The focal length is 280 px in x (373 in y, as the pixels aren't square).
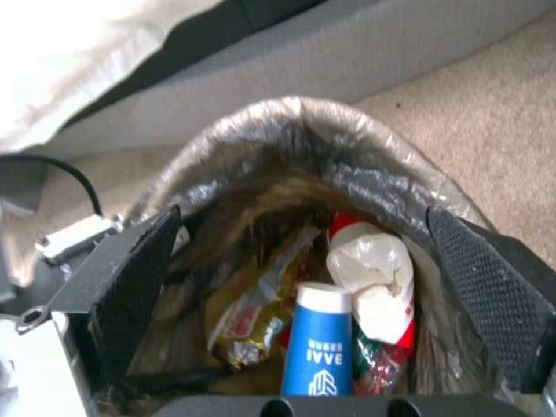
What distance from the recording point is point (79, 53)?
36.8cm

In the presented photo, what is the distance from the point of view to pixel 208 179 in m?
0.179

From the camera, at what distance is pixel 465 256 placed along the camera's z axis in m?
0.096

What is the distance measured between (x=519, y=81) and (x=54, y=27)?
2.006 ft

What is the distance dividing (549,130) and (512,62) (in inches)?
3.68

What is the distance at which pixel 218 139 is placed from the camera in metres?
0.171

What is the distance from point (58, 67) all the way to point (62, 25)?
0.209 feet

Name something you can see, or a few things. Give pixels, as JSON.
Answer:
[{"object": "blue-white cup", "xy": [318, 341]}, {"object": "crushed red-white cup", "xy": [376, 284]}, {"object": "shiny wrapper", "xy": [255, 330]}]

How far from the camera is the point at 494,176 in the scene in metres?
0.371

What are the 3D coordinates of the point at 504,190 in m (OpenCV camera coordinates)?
(0.295, -0.020, 0.362)

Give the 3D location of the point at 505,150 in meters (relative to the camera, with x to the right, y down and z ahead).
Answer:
(0.307, -0.061, 0.375)

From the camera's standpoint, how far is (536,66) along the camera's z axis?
15.33 inches

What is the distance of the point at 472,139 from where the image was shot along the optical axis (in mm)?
397

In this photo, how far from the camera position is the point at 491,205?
36.3cm

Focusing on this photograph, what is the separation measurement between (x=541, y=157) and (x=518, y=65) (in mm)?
115
